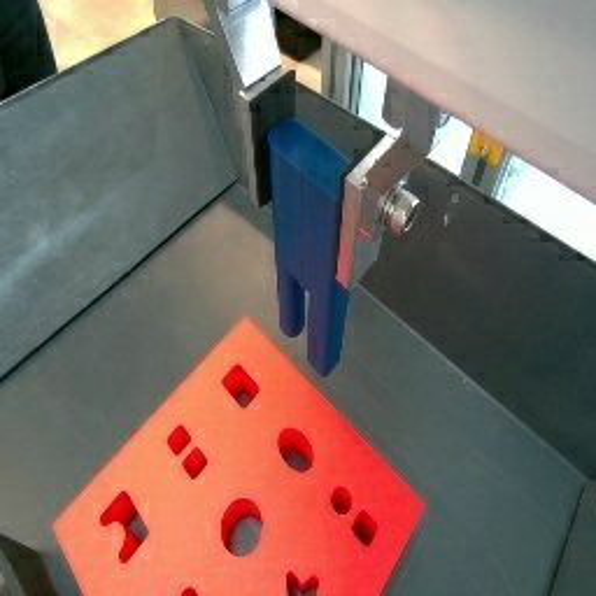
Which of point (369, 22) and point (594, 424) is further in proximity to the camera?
point (594, 424)

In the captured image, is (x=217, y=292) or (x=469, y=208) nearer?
(x=469, y=208)

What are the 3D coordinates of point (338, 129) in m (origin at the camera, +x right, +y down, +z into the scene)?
(0.054, -0.144, 0.414)

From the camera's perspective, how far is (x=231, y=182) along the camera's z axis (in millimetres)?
596

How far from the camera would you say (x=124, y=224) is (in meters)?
0.510

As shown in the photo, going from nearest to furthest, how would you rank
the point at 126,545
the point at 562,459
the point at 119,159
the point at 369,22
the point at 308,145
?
the point at 369,22 < the point at 308,145 < the point at 126,545 < the point at 562,459 < the point at 119,159

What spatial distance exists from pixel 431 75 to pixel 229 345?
34.6cm

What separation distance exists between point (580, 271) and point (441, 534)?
0.714 feet

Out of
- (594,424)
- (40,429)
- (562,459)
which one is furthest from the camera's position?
(40,429)

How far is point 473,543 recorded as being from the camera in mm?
345

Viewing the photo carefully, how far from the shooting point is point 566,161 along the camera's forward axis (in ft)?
0.200

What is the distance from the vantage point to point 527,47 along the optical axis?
58 millimetres

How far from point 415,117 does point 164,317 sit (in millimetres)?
431

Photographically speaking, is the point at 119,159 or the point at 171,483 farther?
the point at 119,159

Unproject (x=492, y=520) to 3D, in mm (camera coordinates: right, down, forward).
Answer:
(198, 164, 354)

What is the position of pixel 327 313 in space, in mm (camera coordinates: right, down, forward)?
(16, 5, 161)

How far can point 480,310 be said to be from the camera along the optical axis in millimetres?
381

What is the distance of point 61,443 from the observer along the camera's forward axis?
39.7cm

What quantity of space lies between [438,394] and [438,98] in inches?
15.39

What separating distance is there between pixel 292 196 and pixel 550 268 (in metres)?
0.289

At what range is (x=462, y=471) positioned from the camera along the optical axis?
14.81 inches

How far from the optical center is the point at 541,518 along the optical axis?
35.5 centimetres

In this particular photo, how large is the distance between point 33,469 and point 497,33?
1.573ft
